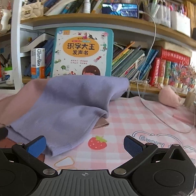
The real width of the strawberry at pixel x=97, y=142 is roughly 38 mm.
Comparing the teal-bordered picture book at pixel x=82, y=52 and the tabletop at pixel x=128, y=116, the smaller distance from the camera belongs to the tabletop.
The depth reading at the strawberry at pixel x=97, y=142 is 237 mm.
